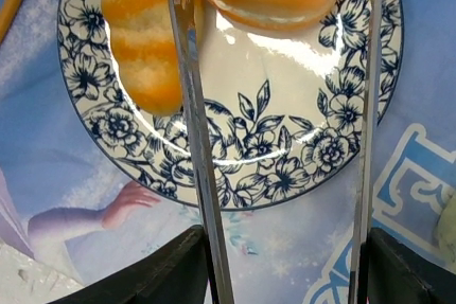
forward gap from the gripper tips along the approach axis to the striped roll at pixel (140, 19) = 5.5 inches
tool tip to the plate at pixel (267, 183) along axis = 3.8 inches
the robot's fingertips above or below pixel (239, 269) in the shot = above
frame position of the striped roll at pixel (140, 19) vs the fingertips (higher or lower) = higher
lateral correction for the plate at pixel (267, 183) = left: 0.5 inches
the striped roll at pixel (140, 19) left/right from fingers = left: 3.3 inches
